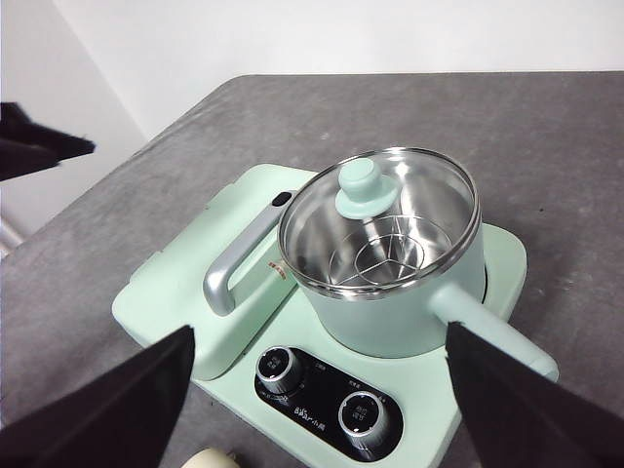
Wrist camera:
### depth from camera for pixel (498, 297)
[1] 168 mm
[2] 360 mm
[2]

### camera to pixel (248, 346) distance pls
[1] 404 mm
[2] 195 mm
[1]

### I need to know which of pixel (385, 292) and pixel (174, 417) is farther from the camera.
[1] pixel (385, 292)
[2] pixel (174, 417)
[1]

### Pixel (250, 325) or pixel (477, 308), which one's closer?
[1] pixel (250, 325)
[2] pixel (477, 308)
[2]

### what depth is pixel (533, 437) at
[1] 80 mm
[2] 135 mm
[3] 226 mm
[1]

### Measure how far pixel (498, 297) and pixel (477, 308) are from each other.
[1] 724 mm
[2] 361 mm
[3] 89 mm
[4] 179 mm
[3]

